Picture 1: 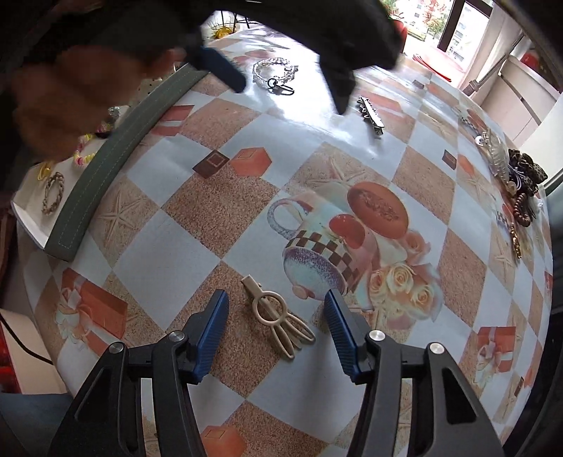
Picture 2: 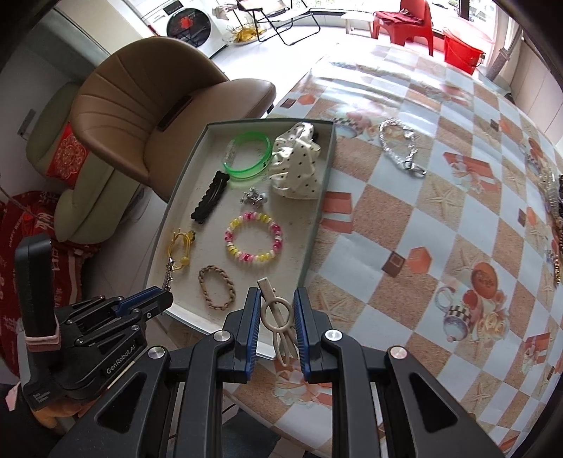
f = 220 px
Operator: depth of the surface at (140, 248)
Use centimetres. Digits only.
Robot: 113.1
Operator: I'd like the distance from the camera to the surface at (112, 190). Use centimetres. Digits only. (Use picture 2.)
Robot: 98.1
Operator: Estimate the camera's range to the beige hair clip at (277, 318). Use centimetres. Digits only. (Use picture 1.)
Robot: 12.1
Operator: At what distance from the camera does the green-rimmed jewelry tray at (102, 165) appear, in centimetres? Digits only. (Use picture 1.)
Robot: 13.8
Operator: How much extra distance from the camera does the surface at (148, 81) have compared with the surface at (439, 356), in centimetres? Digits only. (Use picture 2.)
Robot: 38.8
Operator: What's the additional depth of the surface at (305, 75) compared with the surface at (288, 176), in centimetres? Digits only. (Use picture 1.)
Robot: 5.9
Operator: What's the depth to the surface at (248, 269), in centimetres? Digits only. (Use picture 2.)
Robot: 26.1
